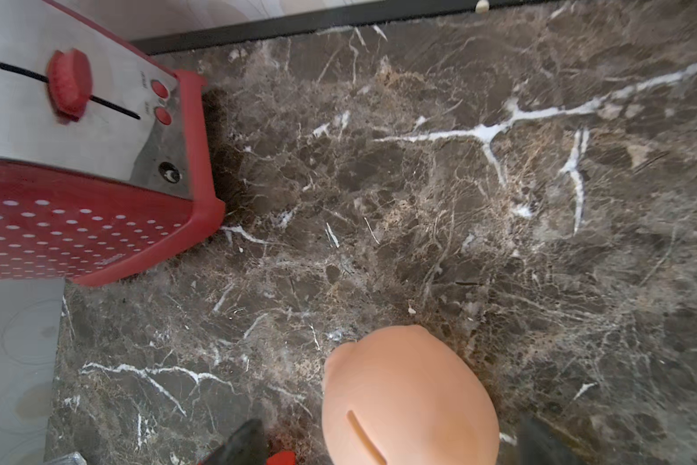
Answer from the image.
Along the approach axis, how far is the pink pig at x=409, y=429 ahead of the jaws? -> roughly 4.0 cm
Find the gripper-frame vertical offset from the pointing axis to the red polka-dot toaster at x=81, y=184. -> up: 3.8 cm
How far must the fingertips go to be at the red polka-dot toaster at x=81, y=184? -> roughly 28.9 cm
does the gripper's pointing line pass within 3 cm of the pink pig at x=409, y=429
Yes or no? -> no
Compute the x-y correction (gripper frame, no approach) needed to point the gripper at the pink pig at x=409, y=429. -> right: 0.9 cm and down: 5.2 cm
